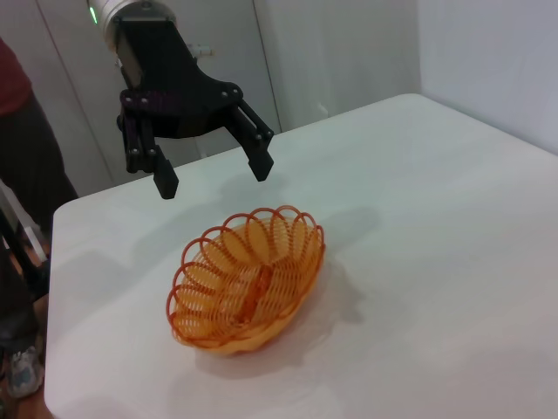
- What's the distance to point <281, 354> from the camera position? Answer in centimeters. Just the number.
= 44.1
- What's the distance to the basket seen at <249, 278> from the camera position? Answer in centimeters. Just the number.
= 51.6
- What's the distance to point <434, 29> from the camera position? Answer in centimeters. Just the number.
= 80.2
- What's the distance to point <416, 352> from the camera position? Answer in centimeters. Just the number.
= 42.1
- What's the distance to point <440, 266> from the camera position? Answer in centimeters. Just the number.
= 50.2
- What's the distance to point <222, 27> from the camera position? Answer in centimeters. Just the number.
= 178.4
